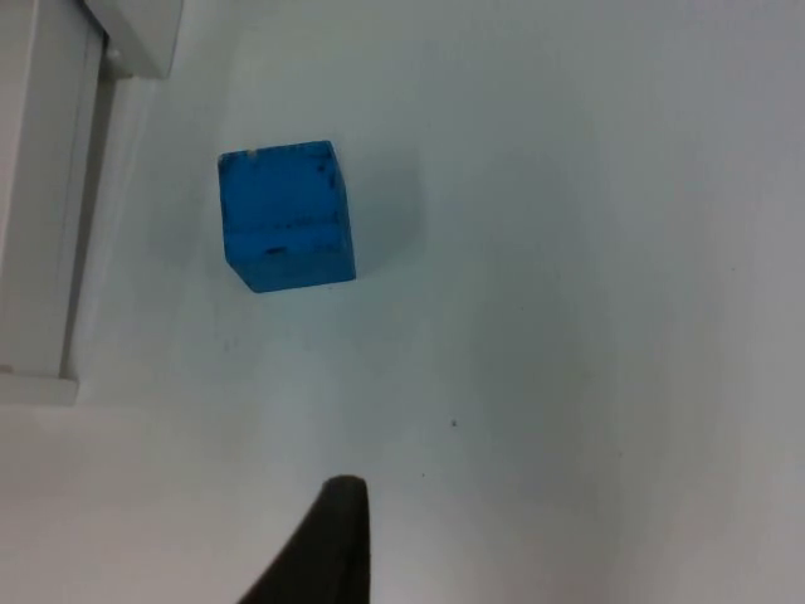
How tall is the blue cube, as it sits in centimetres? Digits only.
5.3
